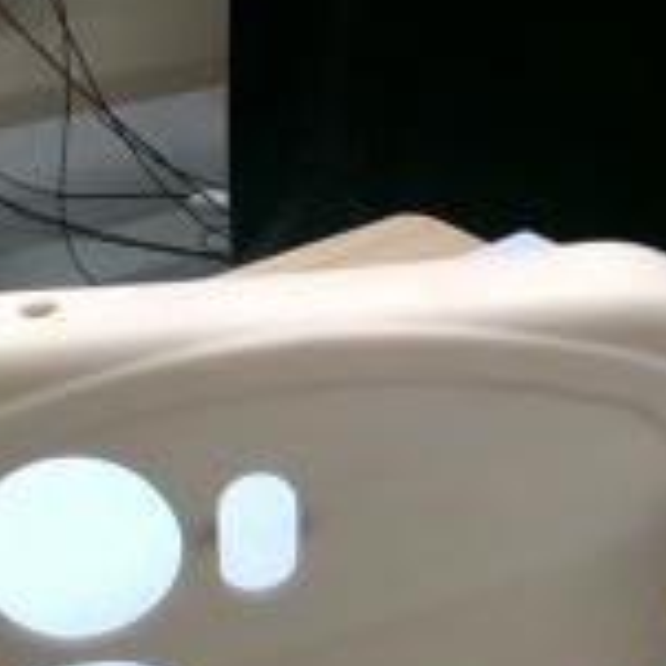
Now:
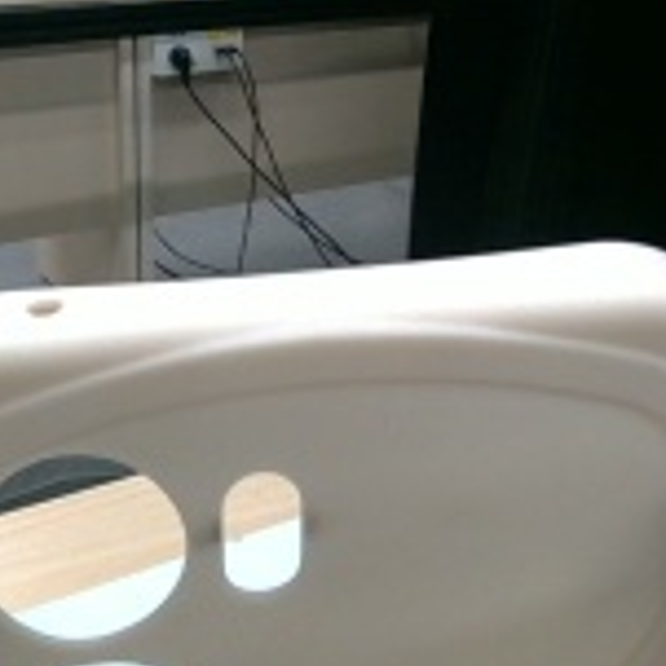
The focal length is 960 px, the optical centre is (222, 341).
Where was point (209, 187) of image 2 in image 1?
[21, 101]
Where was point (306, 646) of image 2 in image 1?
moved
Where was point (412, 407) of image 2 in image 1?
moved
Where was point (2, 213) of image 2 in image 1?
out of view
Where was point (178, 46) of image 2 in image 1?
out of view
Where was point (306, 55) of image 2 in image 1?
out of view
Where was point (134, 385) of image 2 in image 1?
moved
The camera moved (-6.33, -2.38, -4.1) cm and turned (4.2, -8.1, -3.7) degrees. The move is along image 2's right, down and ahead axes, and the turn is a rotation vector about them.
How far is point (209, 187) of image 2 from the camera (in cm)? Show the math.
Match in image 1: (21, 101)
Lens distortion: small
Corrected for the turn = (21, 101) rotated by (-4.2, 8.1, 3.7) degrees = (175, 171)
Parallax in x = 175 - 209 = -34 px
Pixels from centre = 175 - 222 = -47 px
Depth = (focal length * move right - pixels from centre * move ahead) / parallax = (960 * (-6.33) - (-47) * (-4.1)) / (-34) = (-6076.8 - 192.7) / (-34) = -6269.5 / (-34) = 184.4 cm
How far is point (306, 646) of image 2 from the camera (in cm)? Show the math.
Match in image 1: it moved, so can't triangulate
Depth ≈ 9.0 cm
